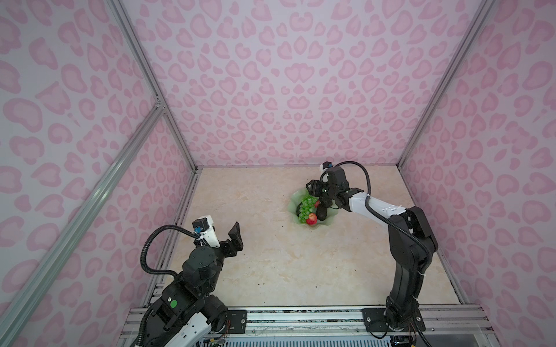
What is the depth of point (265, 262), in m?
0.887
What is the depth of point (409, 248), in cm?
51.4
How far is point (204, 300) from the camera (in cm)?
51.3
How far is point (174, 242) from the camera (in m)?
0.971
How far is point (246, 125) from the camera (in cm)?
106.8
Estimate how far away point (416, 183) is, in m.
1.139
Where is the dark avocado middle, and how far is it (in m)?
(321, 212), 0.968 m
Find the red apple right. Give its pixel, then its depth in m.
(312, 219), 0.961 m
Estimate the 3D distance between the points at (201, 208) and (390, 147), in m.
1.037
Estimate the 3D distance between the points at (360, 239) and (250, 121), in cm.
74.9
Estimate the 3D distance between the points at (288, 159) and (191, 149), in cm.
53.3
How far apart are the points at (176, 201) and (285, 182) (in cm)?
56.9
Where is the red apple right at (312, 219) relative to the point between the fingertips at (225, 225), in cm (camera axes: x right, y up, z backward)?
31.2, -2.3, -26.5
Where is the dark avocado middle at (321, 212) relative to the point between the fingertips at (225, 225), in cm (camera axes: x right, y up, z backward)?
35.3, 0.6, -27.2
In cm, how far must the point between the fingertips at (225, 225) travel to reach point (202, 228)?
14.2
